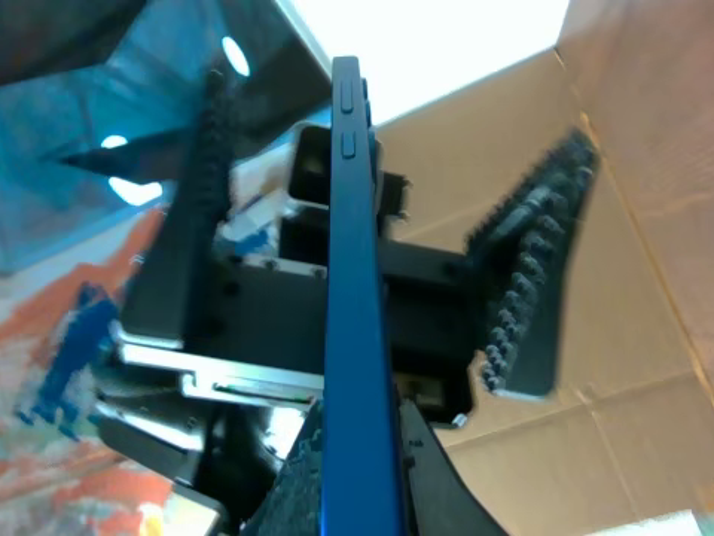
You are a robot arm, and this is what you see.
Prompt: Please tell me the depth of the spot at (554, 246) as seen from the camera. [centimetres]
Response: Estimated at 13.3 centimetres.

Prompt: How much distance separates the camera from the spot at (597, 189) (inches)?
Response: Maybe 32.4 inches.

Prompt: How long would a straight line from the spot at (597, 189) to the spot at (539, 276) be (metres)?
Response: It comes to 0.785 metres.

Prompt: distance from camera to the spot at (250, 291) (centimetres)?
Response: 16.3 centimetres, roughly.

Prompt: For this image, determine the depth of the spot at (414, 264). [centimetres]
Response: I'd estimate 18.7 centimetres.

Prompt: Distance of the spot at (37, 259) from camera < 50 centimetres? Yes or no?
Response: no

